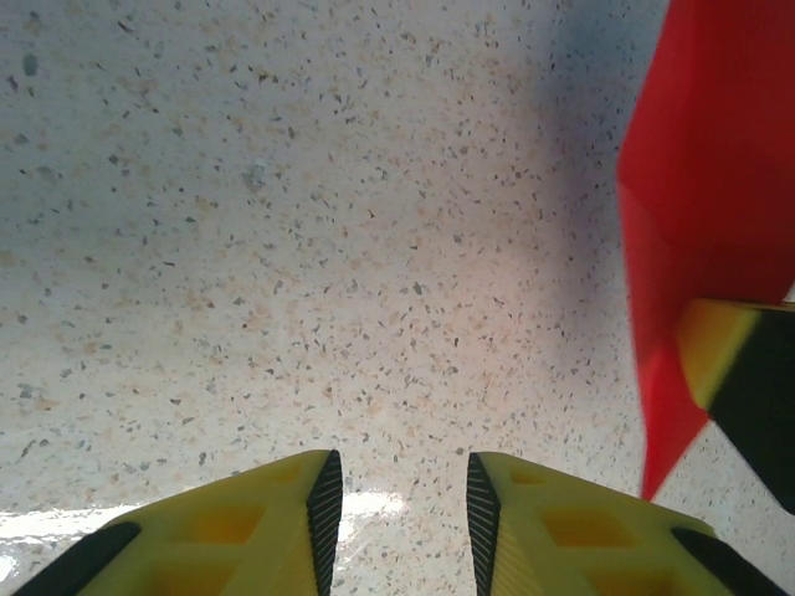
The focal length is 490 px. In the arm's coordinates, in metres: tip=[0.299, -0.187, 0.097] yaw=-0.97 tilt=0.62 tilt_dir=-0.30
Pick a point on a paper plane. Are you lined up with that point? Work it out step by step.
Paper plane: at (696, 199)
Where the gripper would land if lowered straight down: (284, 372)
Offset right in the image ≈ 0.120 m
Offset up in the image ≈ 0.060 m
Image right, in the arm's axes = (cos(yaw), sin(yaw)) = (cos(-0.97), sin(-0.97)) = (0.565, -0.825)
Image up, in the arm's axes = (-sin(yaw), cos(yaw)) = (0.825, 0.565)
Move = offset right · image right + offset up · image up = 0.120 · (0.565, -0.825) + 0.060 · (0.825, 0.565) = (0.117, -0.065) m
Goal = tip + move = (0.299, -0.187) + (0.117, -0.065) = (0.416, -0.252) m
Distance to move = √(0.117² + (-0.065)²) = 0.134 m
Lined up (within 0.02 m)? 0.134 ≥ 0.02, so no
